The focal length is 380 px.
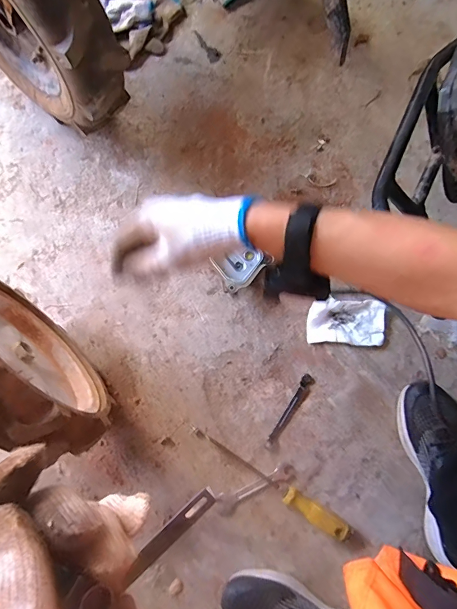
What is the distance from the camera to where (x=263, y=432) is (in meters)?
0.677

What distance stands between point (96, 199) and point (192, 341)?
0.367 m

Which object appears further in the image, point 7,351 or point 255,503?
point 255,503

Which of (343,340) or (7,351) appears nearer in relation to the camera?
(7,351)

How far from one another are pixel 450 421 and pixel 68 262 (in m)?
0.751

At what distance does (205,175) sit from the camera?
2.724 feet

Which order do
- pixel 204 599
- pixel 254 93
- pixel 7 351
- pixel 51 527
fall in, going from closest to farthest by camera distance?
pixel 51 527, pixel 7 351, pixel 204 599, pixel 254 93

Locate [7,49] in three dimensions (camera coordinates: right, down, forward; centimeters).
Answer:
(-43.5, -50.1, 74.5)

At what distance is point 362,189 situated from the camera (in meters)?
0.853

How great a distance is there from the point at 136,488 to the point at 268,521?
0.231 meters

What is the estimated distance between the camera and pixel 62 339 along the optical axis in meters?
0.680

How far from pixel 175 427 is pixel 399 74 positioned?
975mm

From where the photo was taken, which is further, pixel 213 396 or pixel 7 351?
pixel 213 396

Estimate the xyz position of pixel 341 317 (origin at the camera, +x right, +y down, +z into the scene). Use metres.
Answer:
(0.217, 0.024, 0.729)

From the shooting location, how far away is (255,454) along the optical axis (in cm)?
66.7

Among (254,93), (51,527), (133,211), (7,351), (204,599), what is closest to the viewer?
(51,527)

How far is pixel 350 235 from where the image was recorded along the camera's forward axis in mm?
348

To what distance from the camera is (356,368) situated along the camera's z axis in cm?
71.9

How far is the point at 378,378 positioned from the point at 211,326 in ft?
1.077

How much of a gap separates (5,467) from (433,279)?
13.11 inches

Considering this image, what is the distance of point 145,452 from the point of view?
668 millimetres

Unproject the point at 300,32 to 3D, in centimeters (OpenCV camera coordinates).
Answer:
(18.0, -68.0, 94.8)

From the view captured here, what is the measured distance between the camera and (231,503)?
649 mm
